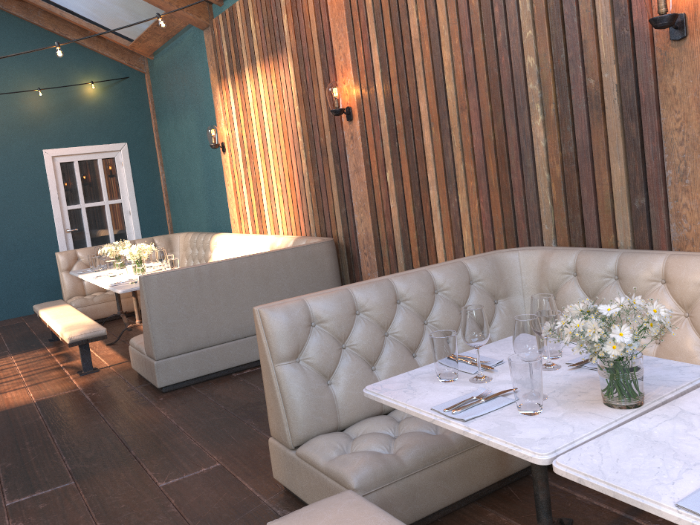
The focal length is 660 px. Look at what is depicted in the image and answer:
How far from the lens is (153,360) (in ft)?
15.4

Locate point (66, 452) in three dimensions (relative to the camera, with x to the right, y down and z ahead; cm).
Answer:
(-164, 109, 385)

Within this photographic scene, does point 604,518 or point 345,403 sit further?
point 345,403

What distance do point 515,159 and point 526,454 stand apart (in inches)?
96.2

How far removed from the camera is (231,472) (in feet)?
10.9

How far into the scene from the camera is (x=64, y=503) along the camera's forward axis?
3210 mm

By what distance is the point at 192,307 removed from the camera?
4786 millimetres

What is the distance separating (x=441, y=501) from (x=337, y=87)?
3.36 m

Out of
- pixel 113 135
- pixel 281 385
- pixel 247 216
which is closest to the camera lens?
pixel 281 385

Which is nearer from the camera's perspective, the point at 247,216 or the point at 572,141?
the point at 572,141

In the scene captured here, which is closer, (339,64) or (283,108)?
(339,64)

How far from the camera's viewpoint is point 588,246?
3.47 meters

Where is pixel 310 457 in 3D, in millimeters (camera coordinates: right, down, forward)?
(-157, 782, 2696)

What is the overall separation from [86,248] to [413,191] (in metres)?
5.15

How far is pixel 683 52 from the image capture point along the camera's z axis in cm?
285

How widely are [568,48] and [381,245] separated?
87.0 inches

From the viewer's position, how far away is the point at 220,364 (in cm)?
492

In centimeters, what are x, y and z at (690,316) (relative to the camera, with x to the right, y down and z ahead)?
(144, 23, 280)

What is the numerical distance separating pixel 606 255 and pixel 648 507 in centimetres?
200

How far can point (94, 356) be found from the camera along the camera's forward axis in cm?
613

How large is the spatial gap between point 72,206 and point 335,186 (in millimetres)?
5295

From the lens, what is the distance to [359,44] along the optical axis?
4.87m

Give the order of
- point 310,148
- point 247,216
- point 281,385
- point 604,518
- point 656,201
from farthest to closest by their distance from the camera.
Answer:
point 247,216, point 310,148, point 656,201, point 281,385, point 604,518
